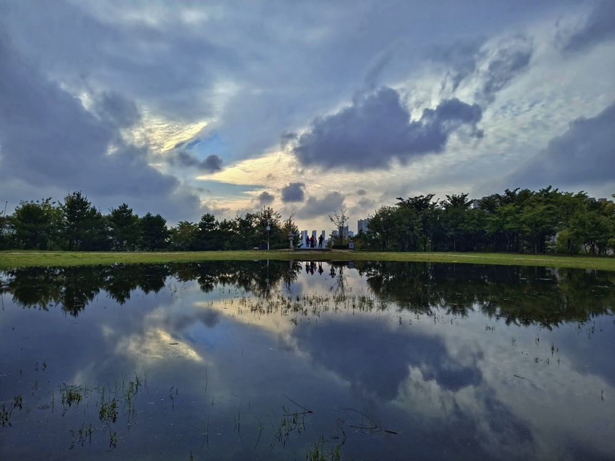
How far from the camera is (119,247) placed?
65.6 metres

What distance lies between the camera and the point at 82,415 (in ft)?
22.2

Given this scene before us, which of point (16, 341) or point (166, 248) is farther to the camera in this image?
point (166, 248)

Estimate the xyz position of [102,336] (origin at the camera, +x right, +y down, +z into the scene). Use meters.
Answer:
(-6.85, 3.54, 12.10)

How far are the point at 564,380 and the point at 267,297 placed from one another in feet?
45.3

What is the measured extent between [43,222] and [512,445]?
7125 cm

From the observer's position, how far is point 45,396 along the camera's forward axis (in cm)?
754

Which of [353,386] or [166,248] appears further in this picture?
[166,248]

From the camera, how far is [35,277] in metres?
26.2

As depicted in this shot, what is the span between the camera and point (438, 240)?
73062 millimetres

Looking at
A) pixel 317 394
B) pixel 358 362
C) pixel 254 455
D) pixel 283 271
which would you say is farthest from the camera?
pixel 283 271

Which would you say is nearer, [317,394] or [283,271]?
[317,394]

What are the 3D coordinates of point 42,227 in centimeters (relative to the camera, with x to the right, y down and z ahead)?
(-4234, -54, 5781)

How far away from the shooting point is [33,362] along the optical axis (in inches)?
374

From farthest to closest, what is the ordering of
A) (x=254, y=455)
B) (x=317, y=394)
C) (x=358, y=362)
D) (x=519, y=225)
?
(x=519, y=225)
(x=358, y=362)
(x=317, y=394)
(x=254, y=455)

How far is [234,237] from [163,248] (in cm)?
1302

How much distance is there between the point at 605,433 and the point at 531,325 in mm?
8098

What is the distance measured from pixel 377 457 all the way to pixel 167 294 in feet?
56.3

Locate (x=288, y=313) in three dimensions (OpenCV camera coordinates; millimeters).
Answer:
(-843, 3624, 15758)

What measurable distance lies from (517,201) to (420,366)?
7318 centimetres

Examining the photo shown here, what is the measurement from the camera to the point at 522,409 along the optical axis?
24.1 ft

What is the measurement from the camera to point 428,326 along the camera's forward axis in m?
13.5

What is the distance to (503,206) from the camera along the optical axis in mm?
68938
